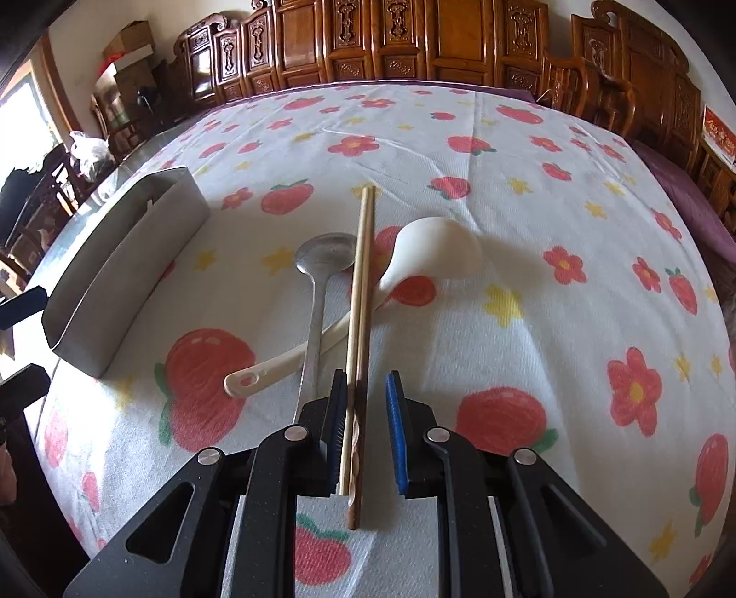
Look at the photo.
far object the spot at pixel 529,124 vs the spot at pixel 526,160	spot at pixel 529,124
distance from camera to the spot at pixel 505,362 (m)	0.132
depth to the spot at pixel 278,473 (m)	0.062
the spot at pixel 378,451 distance from viewpoint (m)	0.118
the spot at pixel 134,335 distance to camera (m)	0.173
